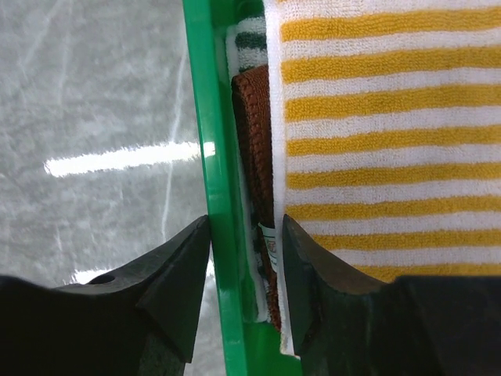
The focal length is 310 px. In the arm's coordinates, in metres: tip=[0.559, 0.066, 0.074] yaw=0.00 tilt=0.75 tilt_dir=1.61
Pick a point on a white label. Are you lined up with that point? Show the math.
White label: pixel (268, 233)
Where the gripper would land if it went straight down: (247, 219)
Gap right in the picture ≈ 0.011 m
Gap up in the picture ≈ -0.009 m
Picture right, in the arm's axes = (cos(yaw), sin(yaw)) = (cos(0.00), sin(0.00)) = (1.000, 0.000)
Picture up, in the arm's axes = (-sin(yaw), cos(yaw)) = (0.000, 1.000)
Move = gap right × picture right + gap up × picture up = 0.011 × (1.000, 0.000) + (-0.009) × (0.000, 1.000) = (0.011, -0.009) m
Goal = tip + move = (0.559, 0.066) + (0.011, -0.009) = (0.570, 0.057) m
Distance to move = √(0.011² + (-0.009)²) = 0.014 m
Lined up (within 0.02 m)? 0.014 < 0.02, so yes
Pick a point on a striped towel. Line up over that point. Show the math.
Striped towel: pixel (385, 86)
Where the gripper would land if it went straight down: (247, 219)
Gap right in the picture ≈ 0.071 m
Gap up in the picture ≈ 0.068 m
Picture right, in the arm's axes = (cos(yaw), sin(yaw)) = (cos(0.00), sin(0.00)) = (1.000, 0.000)
Picture up, in the arm's axes = (-sin(yaw), cos(yaw)) = (0.000, 1.000)
Move = gap right × picture right + gap up × picture up = 0.071 × (1.000, 0.000) + 0.068 × (0.000, 1.000) = (0.071, 0.068) m
Goal = tip + move = (0.559, 0.066) + (0.071, 0.068) = (0.630, 0.134) m
Distance to move = √(0.071² + 0.068²) = 0.098 m
Lined up already (within 0.02 m)? 0.098 ≥ 0.02, so no
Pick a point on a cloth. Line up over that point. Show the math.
Cloth: pixel (249, 85)
Where the gripper would land if it went straight down: (247, 219)
Gap right in the picture ≈ 0.001 m
Gap up in the picture ≈ 0.067 m
Picture right, in the arm's axes = (cos(yaw), sin(yaw)) = (cos(0.00), sin(0.00)) = (1.000, 0.000)
Picture up, in the arm's axes = (-sin(yaw), cos(yaw)) = (0.000, 1.000)
Move = gap right × picture right + gap up × picture up = 0.001 × (1.000, 0.000) + 0.067 × (0.000, 1.000) = (0.001, 0.067) m
Goal = tip + move = (0.559, 0.066) + (0.001, 0.067) = (0.560, 0.133) m
Distance to move = √(0.001² + 0.067²) = 0.067 m
Lined up already (within 0.02 m)? 0.067 ≥ 0.02, so no
